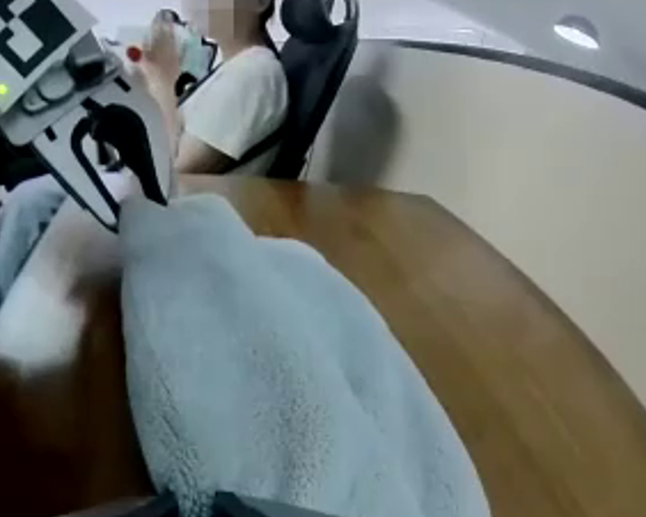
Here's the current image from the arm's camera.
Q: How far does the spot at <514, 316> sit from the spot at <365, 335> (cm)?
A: 24.1 centimeters
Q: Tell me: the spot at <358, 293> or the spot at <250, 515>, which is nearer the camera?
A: The spot at <250, 515>
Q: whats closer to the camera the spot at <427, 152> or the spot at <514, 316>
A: The spot at <514, 316>
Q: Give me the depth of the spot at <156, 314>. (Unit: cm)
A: 14.7 centimeters
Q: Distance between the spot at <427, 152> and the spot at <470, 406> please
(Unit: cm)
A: 54.9 centimeters
